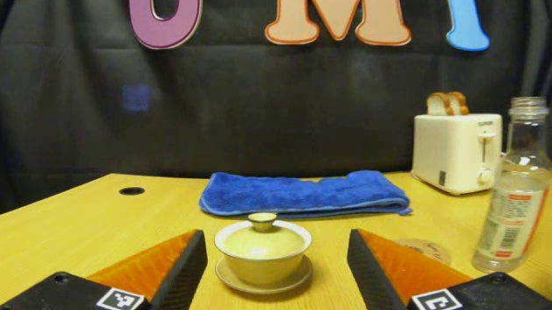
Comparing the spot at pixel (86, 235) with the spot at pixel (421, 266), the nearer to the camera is the spot at pixel (421, 266).
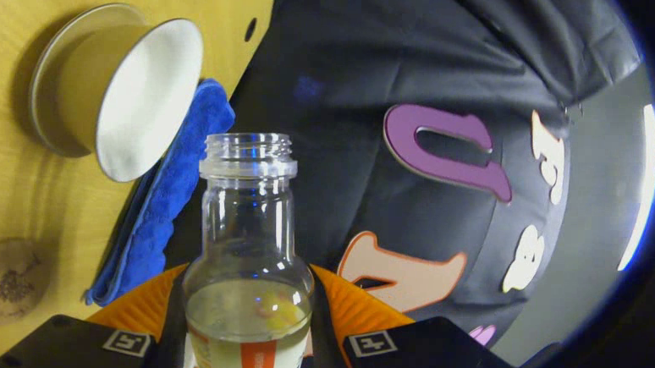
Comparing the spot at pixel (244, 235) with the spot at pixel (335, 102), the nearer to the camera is the spot at pixel (244, 235).
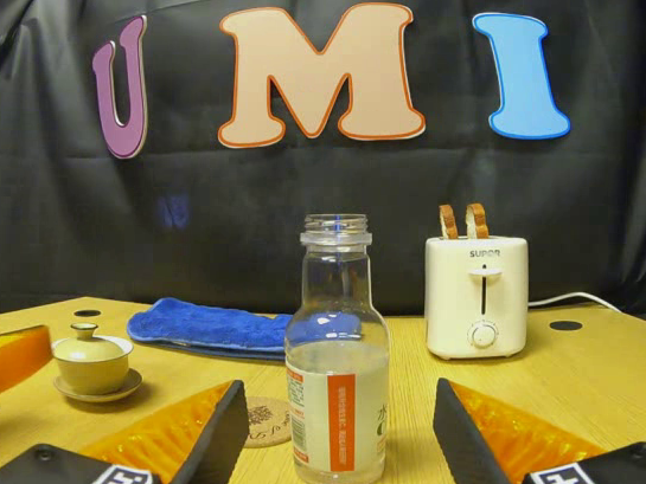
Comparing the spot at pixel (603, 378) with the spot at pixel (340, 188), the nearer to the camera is the spot at pixel (603, 378).
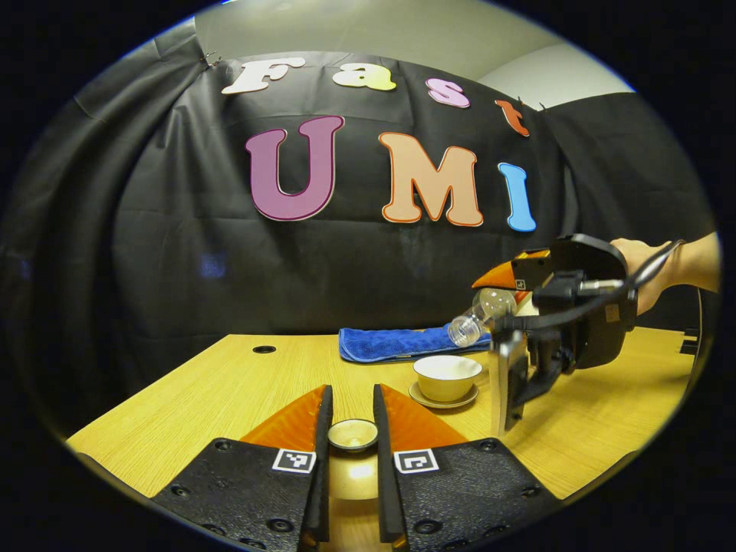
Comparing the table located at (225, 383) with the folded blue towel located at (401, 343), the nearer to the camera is the table.
